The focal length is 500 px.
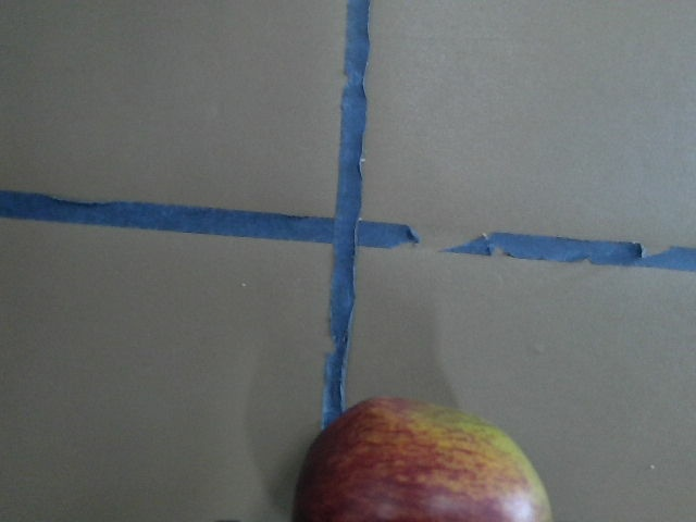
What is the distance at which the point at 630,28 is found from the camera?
0.21m

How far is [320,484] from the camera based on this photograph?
0.462ft

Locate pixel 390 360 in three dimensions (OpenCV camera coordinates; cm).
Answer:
(1.6, 4.0, 19.6)

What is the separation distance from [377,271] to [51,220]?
0.12 meters

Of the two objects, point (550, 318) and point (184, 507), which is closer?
point (184, 507)

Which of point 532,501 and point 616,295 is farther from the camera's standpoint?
point 616,295

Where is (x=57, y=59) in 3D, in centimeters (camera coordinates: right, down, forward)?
(-10.9, -7.5, 18.7)

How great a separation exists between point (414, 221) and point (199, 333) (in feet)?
0.31

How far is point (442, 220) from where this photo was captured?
0.20 metres

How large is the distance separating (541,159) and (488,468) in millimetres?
128

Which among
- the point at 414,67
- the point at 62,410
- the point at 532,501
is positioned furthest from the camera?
the point at 414,67

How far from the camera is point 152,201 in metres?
0.19

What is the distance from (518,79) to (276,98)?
0.326 ft

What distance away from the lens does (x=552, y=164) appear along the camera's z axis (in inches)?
8.18

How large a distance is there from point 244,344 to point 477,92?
13.7 cm

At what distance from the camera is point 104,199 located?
18.6 centimetres

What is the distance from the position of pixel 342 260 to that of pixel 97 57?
120 mm

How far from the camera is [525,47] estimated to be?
0.21 meters

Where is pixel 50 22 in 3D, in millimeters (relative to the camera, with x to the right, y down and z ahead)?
(-112, -89, 187)

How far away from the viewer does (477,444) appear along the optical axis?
143mm

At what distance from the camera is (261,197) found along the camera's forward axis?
19.3 centimetres

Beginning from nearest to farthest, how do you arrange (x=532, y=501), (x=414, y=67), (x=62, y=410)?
(x=532, y=501), (x=62, y=410), (x=414, y=67)
